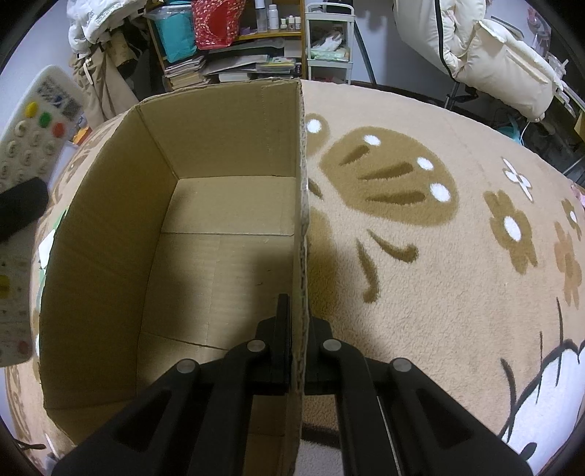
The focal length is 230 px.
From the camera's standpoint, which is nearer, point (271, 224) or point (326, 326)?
point (326, 326)

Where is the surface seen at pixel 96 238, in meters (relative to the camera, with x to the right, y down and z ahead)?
(-0.139, -0.003, 0.117)

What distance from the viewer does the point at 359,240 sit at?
0.20 meters

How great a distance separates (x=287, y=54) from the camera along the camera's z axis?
2.610 feet

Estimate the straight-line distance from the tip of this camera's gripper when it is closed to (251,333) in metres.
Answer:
0.06

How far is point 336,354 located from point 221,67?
1.19 meters

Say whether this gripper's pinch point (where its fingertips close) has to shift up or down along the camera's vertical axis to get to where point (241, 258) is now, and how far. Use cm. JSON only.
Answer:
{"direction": "up", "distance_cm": 2.3}

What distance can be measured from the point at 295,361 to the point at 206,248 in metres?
0.15

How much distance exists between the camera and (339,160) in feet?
0.79

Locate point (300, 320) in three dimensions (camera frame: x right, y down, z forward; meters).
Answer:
(0.003, 0.028, 0.079)

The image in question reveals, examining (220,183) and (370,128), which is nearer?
(220,183)

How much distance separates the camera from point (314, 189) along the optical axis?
8.74 inches

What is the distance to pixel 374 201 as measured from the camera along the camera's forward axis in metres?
0.21

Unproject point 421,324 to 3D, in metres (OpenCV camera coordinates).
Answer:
(0.110, 0.068, 0.158)

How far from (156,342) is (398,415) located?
19.0cm

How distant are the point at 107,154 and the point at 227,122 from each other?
0.336 ft

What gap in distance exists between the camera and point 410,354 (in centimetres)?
14.7

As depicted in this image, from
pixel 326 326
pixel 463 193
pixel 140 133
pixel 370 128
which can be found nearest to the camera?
pixel 326 326

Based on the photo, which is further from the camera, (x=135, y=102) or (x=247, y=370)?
(x=135, y=102)

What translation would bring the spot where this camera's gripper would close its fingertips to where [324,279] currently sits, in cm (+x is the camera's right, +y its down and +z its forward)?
(2.6, -0.7, 5.2)

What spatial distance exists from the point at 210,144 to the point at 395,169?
20.2 centimetres

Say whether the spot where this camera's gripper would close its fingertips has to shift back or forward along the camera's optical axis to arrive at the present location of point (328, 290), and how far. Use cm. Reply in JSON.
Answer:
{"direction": "forward", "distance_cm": 4.8}

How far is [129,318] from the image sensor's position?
0.15 meters

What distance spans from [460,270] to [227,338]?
221mm

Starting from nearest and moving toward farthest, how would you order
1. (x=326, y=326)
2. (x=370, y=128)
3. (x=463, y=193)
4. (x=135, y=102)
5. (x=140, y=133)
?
1. (x=326, y=326)
2. (x=140, y=133)
3. (x=463, y=193)
4. (x=370, y=128)
5. (x=135, y=102)

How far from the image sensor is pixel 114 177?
0.13 m
